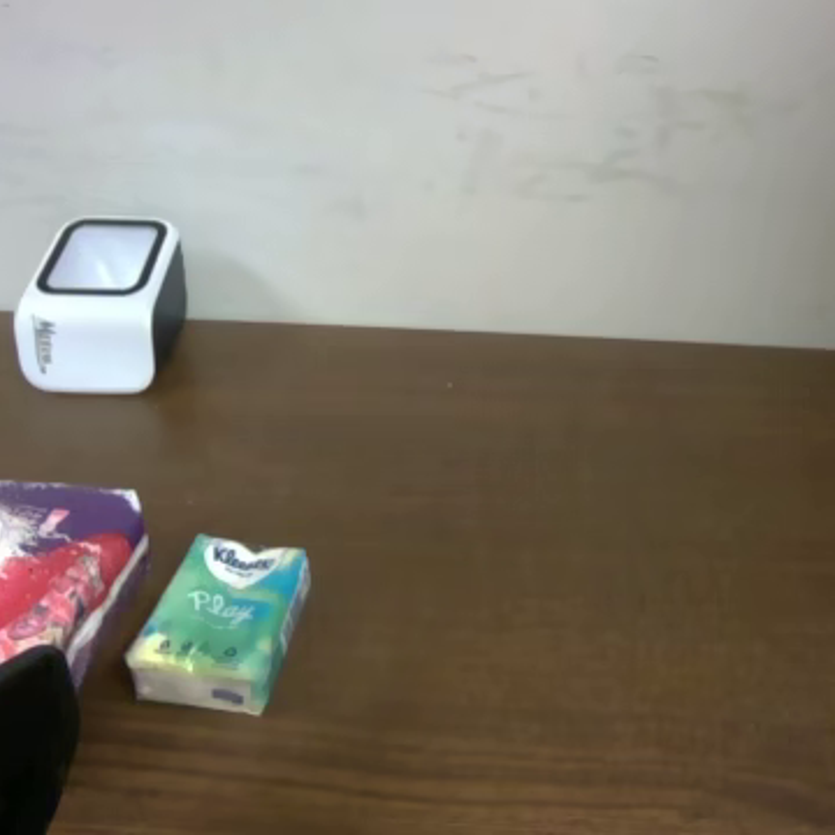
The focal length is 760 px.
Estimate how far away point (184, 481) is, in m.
0.431
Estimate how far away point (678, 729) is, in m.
0.295
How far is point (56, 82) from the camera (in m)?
0.547
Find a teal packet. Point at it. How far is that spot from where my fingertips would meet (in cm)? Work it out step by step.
Where the fingertips would meet: pixel (446, 691), depth ≈ 9.5 cm
Teal packet: pixel (205, 657), depth ≈ 28.1 cm
Ahead = object depth - fingertip depth = 28.1 - 9.5 = 18.6 cm
Right of the fingertips ≈ -9.1 cm
Down from the fingertips ≈ 5.6 cm
Distance = √(ahead² + right² + down²) = √(18.6² + (-9.1)² + 5.6²) = 21.5 cm
